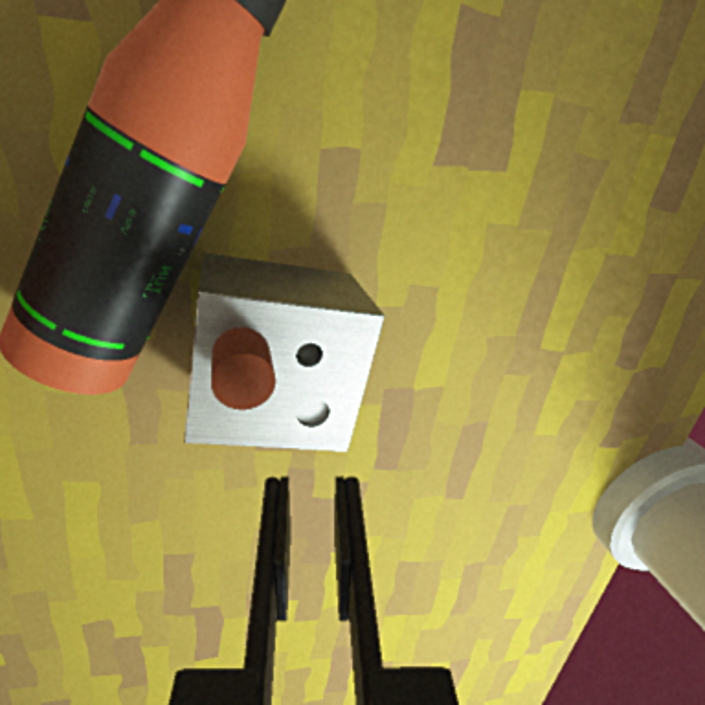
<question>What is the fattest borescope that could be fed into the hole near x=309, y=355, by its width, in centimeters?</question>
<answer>1.0 cm</answer>
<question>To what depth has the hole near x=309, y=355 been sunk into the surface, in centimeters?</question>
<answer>0.8 cm</answer>
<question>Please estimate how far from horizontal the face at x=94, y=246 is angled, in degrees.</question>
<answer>10 degrees</answer>
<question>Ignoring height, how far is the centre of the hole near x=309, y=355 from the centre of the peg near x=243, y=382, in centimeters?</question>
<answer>2.4 cm</answer>
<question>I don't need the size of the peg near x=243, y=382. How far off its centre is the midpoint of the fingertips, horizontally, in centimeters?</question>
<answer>2.8 cm</answer>
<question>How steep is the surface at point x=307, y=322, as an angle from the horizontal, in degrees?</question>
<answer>0 degrees</answer>
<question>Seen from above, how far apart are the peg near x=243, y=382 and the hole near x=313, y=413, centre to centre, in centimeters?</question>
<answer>3.7 cm</answer>
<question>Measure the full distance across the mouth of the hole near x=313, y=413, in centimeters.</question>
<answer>1.3 cm</answer>
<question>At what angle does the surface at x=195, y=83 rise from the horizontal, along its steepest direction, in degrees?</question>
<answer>21 degrees</answer>
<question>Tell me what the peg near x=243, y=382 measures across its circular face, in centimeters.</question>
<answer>2.0 cm</answer>
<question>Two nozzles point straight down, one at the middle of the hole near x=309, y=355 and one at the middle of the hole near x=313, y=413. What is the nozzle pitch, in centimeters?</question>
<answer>2.5 cm</answer>
